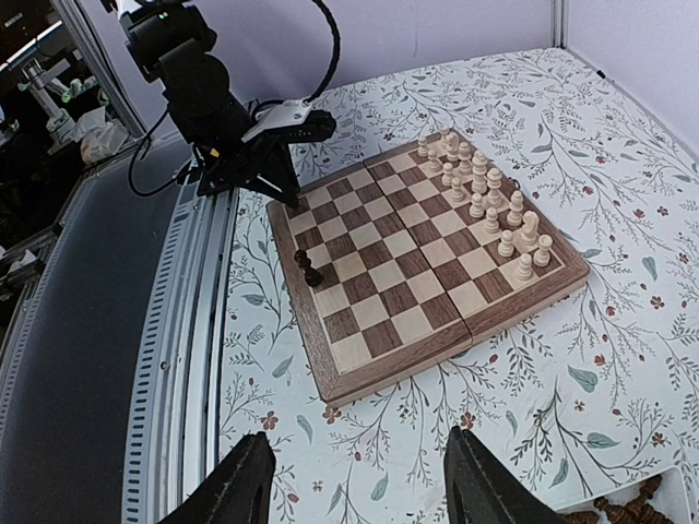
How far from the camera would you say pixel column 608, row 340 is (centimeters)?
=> 29.1 cm
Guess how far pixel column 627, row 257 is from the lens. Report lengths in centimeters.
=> 33.4 cm
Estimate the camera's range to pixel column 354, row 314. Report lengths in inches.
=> 13.9 in
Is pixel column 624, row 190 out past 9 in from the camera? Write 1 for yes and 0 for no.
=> 1
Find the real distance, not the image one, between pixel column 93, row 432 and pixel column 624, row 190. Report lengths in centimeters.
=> 74.6 cm
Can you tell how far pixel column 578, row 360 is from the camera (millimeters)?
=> 290 mm
